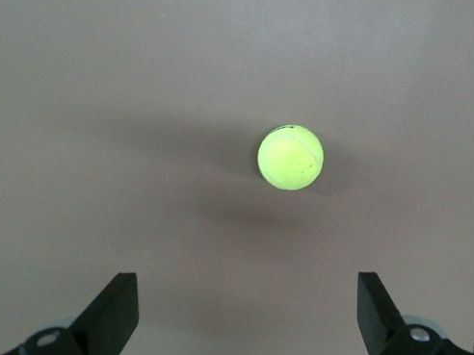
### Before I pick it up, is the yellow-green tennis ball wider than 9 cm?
nope

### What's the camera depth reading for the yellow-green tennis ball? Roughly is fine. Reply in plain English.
The camera sees the yellow-green tennis ball at a depth of 36 cm.

